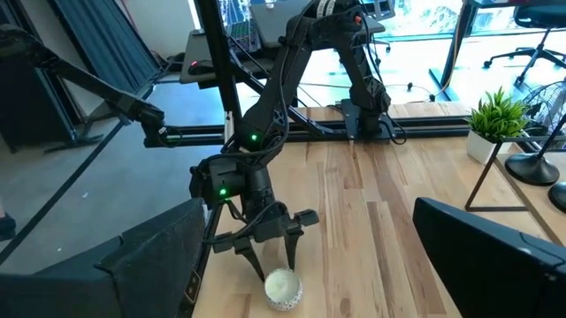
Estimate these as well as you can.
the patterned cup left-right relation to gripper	left
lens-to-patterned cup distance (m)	0.47
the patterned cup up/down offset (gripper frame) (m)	down by 0.30
